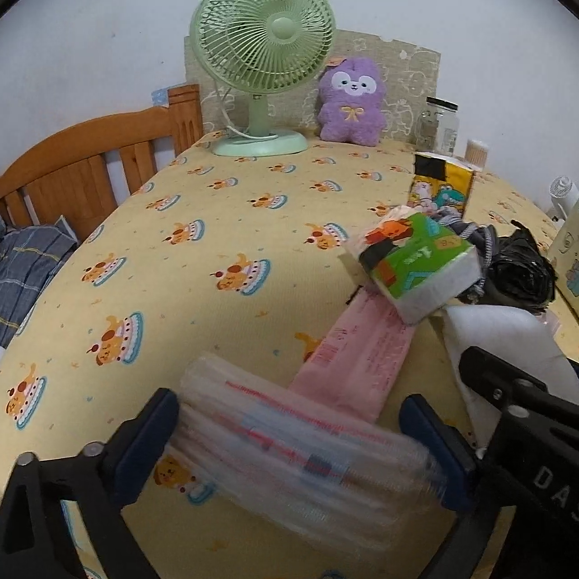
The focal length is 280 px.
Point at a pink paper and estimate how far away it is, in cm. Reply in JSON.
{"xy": [351, 372], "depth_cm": 11.7}
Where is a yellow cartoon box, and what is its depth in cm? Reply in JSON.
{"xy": [441, 180], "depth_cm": 17.6}
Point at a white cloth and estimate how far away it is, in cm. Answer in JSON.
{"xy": [506, 332], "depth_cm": 9.6}
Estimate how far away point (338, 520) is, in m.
0.07
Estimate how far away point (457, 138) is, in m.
0.51
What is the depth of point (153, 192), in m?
0.29
